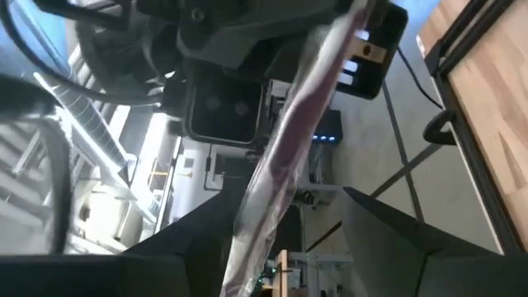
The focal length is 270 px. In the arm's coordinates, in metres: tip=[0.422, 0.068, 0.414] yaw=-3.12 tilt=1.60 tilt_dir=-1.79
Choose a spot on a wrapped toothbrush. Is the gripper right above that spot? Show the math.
Wrapped toothbrush: pixel (289, 157)
Where the gripper would land: right of the picture
Error right in the picture ≈ 0.019 m (as if seen from straight overhead; perspective puts the point's pixel left of the landing spot)
Error up in the picture ≈ -0.027 m
Picture right, in the arm's axes = (cos(yaw), sin(yaw)) = (cos(-3.12), sin(-3.12)) = (-1.000, -0.022)
Picture up, in the arm's axes = (-sin(yaw), cos(yaw)) = (0.022, -1.000)
Move = error right * picture right + error up * picture up = 0.019 * (-1.000, -0.022) + (-0.027) * (0.022, -1.000) = (-0.020, 0.027) m
New position = tip + move = (0.422, 0.068) + (-0.020, 0.027) = (0.402, 0.095) m
Distance to move = sqrt((-0.020)^2 + 0.027^2) = 0.034 m
Lined up (within 0.02 m)? 0.034 >= 0.02, so no
